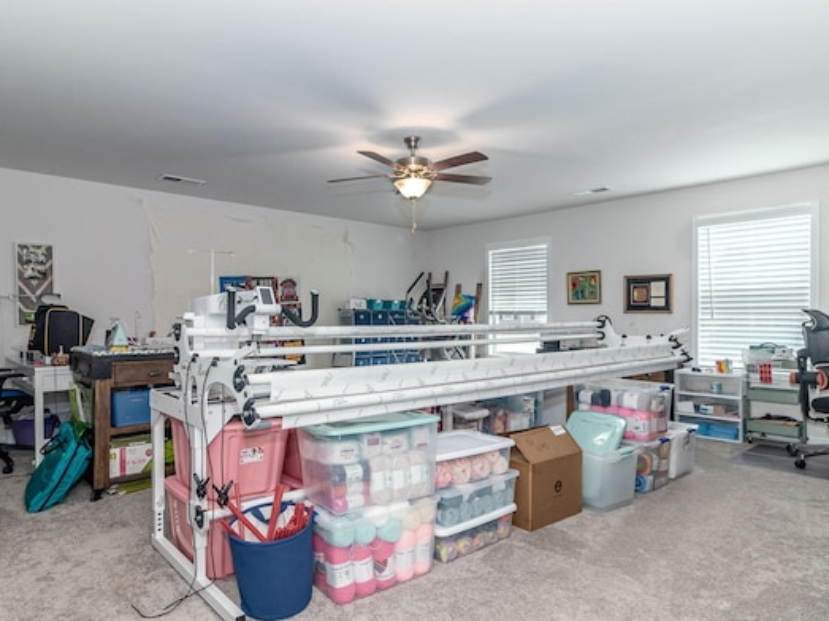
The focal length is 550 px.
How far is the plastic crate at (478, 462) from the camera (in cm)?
269.4
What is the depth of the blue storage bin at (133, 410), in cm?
346.9
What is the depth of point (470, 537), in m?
2.64
